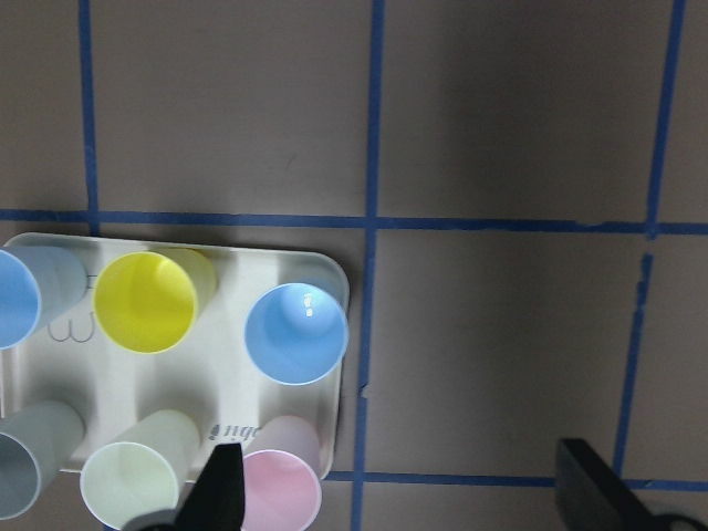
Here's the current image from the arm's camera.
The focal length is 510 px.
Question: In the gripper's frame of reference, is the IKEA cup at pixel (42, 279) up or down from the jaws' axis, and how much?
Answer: Up 2.6 cm

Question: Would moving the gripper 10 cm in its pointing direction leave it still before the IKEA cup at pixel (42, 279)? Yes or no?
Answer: Yes

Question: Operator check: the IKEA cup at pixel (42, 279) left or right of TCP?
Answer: Left

